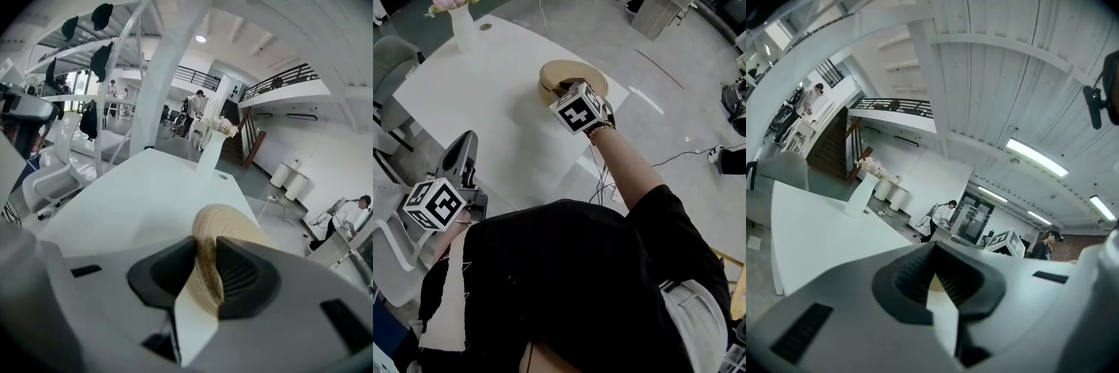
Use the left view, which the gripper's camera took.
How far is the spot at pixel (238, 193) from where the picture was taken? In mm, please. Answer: It's 523 millimeters away.
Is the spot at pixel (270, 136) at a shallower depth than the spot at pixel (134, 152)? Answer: No
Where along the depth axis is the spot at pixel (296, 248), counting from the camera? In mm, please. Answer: Roughly 1148 millimeters from the viewpoint.
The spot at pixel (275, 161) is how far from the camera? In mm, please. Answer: The depth is 3016 millimeters.
